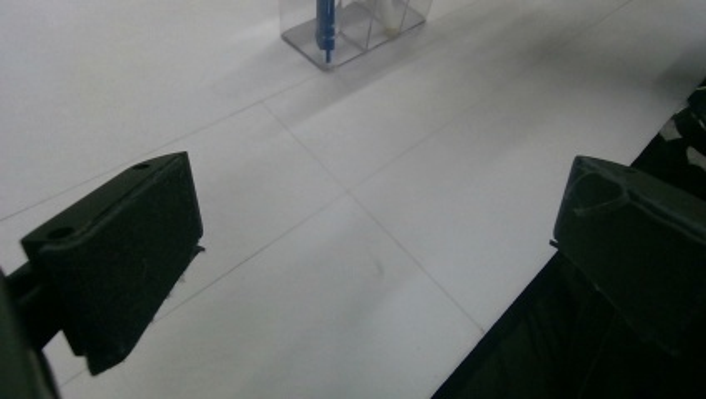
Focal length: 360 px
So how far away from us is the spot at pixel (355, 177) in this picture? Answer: 22.5 cm
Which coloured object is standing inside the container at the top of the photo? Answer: a blue pen-like object
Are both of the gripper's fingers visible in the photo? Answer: yes, both are
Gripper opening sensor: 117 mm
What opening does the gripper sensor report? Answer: 117 mm
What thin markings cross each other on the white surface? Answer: lines
